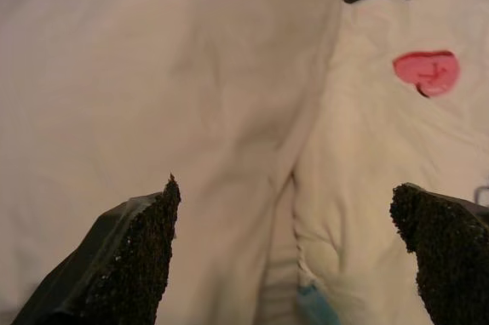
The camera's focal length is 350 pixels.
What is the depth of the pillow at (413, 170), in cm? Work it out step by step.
Actual span ≈ 14.2 cm
Opposite edges: (307, 144), (478, 186)
Span in pixels = √((478 − 307)² + (186 − 144)²) = 176 px
Depth = focal length × actual span / span in pixels = 350 × 14.2 / 176 = 28.2 cm
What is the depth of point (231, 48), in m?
0.277
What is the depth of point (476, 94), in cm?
32.8
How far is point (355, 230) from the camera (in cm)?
26.9
